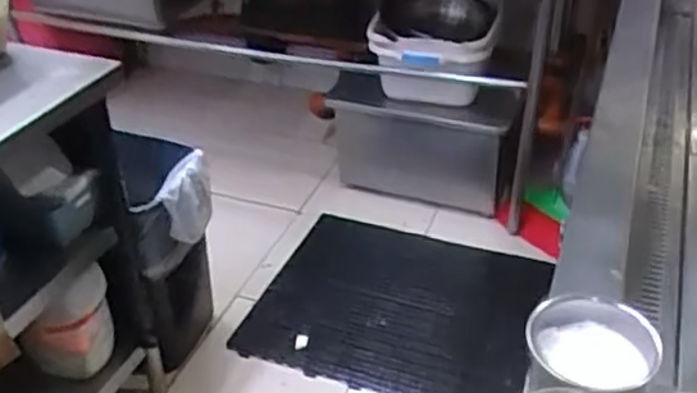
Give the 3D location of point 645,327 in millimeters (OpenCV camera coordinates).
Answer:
(271, 119, 695)

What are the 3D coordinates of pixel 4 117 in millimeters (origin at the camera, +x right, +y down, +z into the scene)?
(-512, -118, 1137)

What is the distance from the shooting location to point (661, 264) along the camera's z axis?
3.493 ft

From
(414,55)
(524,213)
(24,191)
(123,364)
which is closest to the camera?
(24,191)

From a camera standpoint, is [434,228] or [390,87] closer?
[390,87]

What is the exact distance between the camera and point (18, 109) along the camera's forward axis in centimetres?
115.7

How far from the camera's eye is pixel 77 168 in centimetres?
132.8

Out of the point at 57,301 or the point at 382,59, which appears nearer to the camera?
the point at 57,301

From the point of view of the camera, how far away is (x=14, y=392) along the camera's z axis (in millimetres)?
1549

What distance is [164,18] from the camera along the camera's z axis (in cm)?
196.8

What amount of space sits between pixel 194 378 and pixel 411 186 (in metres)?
0.802

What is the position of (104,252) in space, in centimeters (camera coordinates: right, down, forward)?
(-45.2, 10.4, 141.8)

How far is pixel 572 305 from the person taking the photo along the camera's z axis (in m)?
0.746

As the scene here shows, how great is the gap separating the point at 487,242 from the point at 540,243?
0.472ft

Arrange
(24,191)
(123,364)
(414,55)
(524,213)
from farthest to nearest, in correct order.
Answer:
(524,213) > (414,55) > (123,364) > (24,191)

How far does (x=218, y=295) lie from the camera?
1928 millimetres

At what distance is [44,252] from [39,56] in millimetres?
352

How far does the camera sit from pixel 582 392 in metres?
0.641

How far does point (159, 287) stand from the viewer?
1601mm

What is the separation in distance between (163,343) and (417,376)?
589mm

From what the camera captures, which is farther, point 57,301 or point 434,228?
point 434,228

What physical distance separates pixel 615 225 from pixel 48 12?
173.8 centimetres

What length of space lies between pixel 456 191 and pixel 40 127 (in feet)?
3.879
